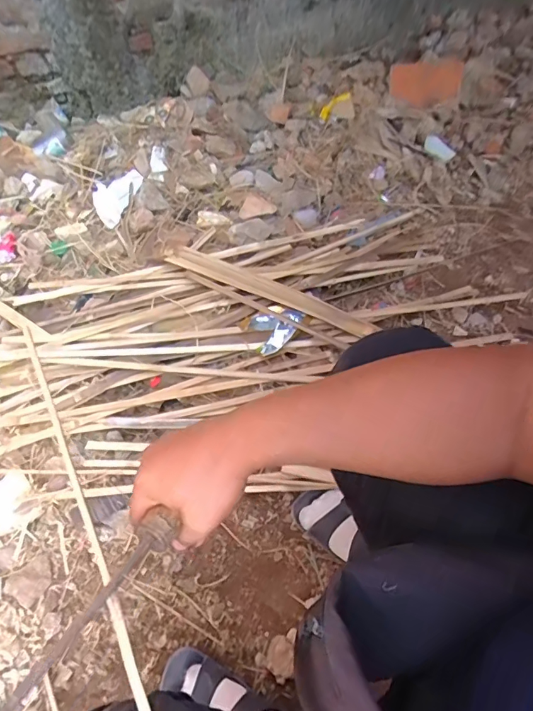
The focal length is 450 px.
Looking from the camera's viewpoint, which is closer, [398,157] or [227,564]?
[227,564]

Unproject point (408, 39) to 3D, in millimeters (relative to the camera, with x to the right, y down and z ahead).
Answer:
(581, -1291, 1846)

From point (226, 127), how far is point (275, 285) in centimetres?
64.9

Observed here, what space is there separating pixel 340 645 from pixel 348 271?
2.577 ft

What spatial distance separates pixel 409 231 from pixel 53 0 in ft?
3.465

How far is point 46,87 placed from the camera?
1.261 metres

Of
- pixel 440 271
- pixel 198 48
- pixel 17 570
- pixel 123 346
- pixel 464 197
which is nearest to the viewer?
pixel 17 570

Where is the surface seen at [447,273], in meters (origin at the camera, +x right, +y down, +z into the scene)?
(0.417, -0.188, 1.040)

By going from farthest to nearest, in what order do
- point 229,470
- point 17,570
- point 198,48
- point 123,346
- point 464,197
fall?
point 198,48 → point 464,197 → point 123,346 → point 17,570 → point 229,470

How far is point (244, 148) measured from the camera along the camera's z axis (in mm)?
1233

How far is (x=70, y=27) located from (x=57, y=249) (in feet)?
2.070

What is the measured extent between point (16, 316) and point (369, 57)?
1.442 meters

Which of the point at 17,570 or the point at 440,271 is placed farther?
the point at 440,271

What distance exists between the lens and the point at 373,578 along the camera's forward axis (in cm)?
31.1

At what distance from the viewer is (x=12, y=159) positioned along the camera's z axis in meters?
1.224

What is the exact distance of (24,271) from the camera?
1.003 m

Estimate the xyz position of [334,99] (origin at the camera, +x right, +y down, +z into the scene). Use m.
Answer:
(0.209, -0.784, 1.383)

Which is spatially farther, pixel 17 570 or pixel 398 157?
pixel 398 157

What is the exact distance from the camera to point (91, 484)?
78.1cm

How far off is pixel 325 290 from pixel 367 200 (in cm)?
32.4

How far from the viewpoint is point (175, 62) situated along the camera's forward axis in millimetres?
1368

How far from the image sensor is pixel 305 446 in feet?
1.125

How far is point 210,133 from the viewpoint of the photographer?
1.282m
